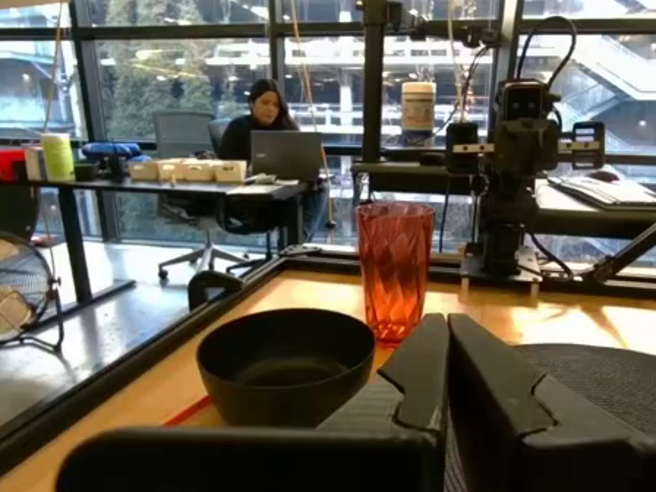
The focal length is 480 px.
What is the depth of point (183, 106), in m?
3.489
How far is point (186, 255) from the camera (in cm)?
341.3
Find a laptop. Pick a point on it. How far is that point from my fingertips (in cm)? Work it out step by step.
Where the fingertips would meet: at (433, 336), depth ~ 11.0 cm
Laptop: at (286, 151), depth ~ 240.3 cm
Ahead = object depth - fingertip depth = 240.3 - 11.0 = 229.3 cm
Right of the fingertips ~ -53.4 cm
Down from the fingertips ~ -53.7 cm
Distance = sqrt(ahead**2 + right**2 + down**2) = sqrt(229.3**2 + (-53.4)**2 + (-53.7)**2) = 241.5 cm
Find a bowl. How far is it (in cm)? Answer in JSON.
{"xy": [283, 359], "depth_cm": 48.9}
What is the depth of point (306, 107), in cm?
332.6
